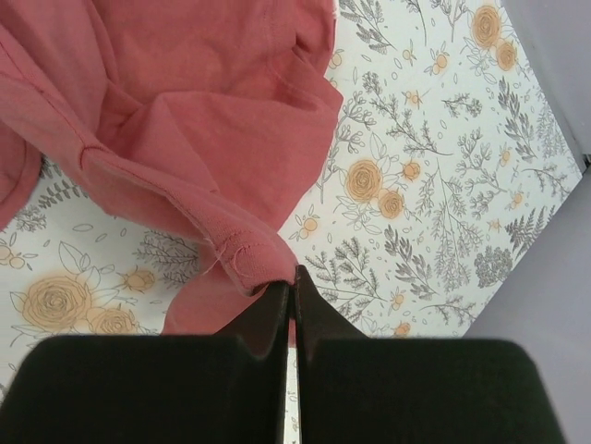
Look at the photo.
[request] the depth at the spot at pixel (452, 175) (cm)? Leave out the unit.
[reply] 37.9
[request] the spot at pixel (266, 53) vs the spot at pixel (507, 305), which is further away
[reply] spot at pixel (507, 305)
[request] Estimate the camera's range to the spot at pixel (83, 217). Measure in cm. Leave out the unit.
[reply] 25.2
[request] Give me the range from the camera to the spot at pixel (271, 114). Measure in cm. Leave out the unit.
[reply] 26.0
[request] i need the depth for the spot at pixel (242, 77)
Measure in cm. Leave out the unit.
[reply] 26.3
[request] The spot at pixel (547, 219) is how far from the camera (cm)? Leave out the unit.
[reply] 45.7
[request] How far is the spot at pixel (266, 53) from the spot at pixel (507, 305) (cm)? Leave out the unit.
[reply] 41.3
